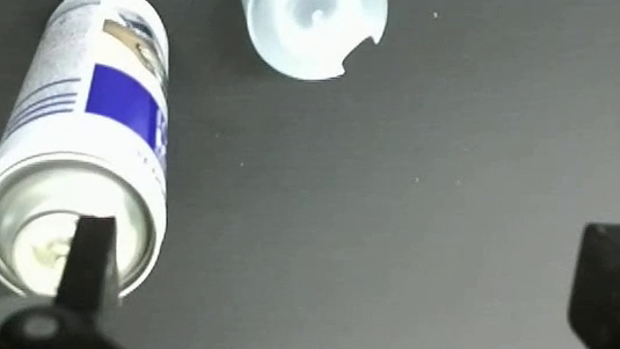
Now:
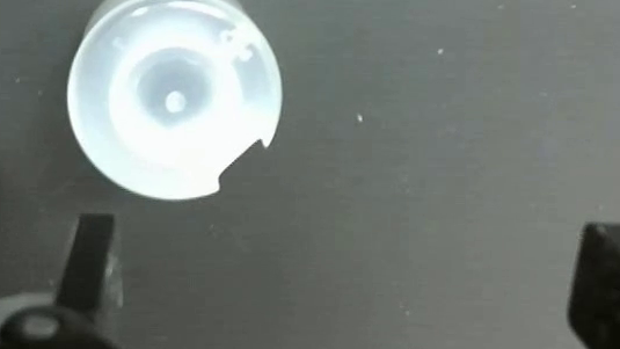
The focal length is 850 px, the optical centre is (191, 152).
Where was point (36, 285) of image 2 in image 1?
[207, 138]
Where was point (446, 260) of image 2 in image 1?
[495, 111]
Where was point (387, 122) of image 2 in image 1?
[455, 16]
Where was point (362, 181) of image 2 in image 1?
[436, 58]
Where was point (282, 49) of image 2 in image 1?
out of view
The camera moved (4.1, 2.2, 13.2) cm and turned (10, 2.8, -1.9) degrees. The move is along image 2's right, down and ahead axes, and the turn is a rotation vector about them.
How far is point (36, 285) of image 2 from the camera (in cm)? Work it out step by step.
Same point in image 1: (207, 138)
Lens distortion: small
Without the rotation = (207, 138) rotated by (-10, -2.8, 1.9) degrees = (163, 287)
Parallax in x = 163 - 36 = 127 px
Pixels from centre = 163 - 191 = -28 px
Depth = (focal length * move right - pixels from centre * move ahead) / parallax = (850 * 4.1 - (-28) * 13.2) / 127 = (3485 - (-369.6)) / 127 = 3854.6 / 127 = 30.4 cm
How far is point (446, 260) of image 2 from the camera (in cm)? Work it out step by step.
Same point in image 1: (495, 111)
Lens distortion: small
Without the rotation = (495, 111) rotated by (-10, -2.8, 1.9) degrees = (450, 269)
Parallax in y = 269 - 260 = 9 px, too small to triangulate
Depth by eye ~ 31.0 cm
